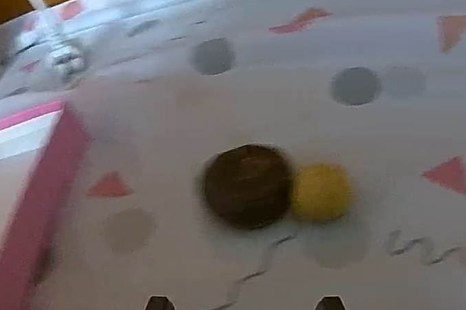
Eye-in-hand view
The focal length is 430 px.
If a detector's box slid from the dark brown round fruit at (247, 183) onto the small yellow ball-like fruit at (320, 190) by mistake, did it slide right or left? Right.
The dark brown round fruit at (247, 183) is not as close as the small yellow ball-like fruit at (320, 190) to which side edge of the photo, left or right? Right.
